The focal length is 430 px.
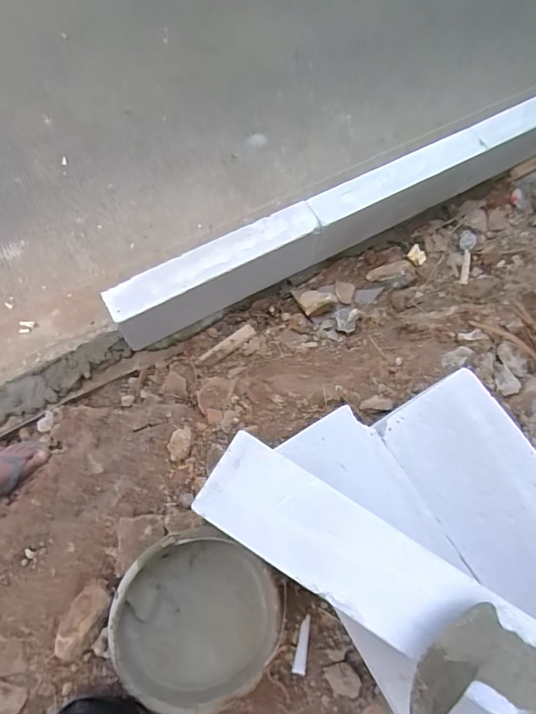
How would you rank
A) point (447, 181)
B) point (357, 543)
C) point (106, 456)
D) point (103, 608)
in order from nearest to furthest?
point (357, 543)
point (103, 608)
point (106, 456)
point (447, 181)

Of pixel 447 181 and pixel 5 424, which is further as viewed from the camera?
pixel 447 181

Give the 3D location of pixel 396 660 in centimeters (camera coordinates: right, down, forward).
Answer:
(17.2, 40.6, 57.0)

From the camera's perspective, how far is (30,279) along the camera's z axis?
1996 mm

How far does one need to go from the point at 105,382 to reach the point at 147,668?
2.295 feet

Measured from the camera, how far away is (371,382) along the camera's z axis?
96.2 cm

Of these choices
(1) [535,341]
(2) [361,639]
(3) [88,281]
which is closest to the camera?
(2) [361,639]

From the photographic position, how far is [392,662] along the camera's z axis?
1.873ft

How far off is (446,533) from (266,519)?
351 millimetres

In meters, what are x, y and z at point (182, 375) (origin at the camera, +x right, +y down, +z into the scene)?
(-0.223, 0.049, 1.118)

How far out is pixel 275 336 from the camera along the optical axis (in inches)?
46.33

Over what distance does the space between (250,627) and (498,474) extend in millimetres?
453

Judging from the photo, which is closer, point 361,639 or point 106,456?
point 361,639

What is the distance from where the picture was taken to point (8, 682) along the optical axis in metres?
0.747

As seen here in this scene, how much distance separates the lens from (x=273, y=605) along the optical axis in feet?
2.174

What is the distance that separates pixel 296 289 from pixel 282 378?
364 millimetres

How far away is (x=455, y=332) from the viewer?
3.314 feet

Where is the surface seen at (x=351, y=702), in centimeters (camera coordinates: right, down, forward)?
(14.6, 60.7, 74.7)

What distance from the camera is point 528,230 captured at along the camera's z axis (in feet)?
4.430

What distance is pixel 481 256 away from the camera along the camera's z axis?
130.8 centimetres

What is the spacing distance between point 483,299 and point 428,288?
0.631ft

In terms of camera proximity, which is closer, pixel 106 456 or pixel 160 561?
pixel 160 561

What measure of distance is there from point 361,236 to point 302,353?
1.398ft
